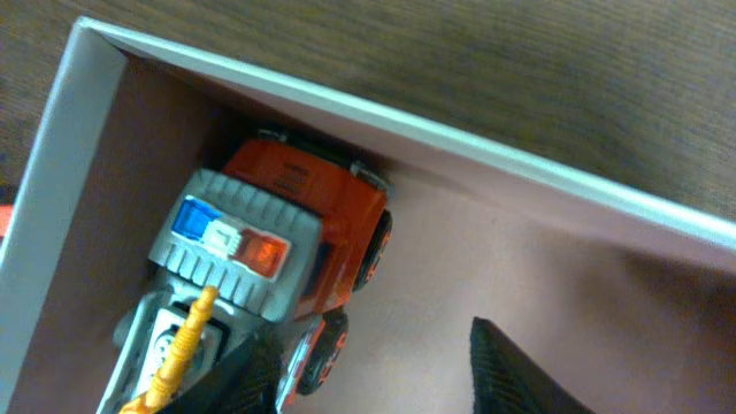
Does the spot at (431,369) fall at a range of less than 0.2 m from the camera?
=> Yes
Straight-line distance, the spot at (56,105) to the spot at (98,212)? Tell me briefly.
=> I get 0.031 m.
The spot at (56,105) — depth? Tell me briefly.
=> It's about 0.080 m away.
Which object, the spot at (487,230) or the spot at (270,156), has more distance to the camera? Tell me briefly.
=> That would be the spot at (487,230).
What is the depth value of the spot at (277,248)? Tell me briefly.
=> Roughly 0.113 m.
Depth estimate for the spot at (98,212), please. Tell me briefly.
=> About 0.100 m.
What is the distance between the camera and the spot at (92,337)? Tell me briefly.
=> Close to 0.111 m.
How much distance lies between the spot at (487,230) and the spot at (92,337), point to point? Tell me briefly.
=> The distance is about 0.140 m.
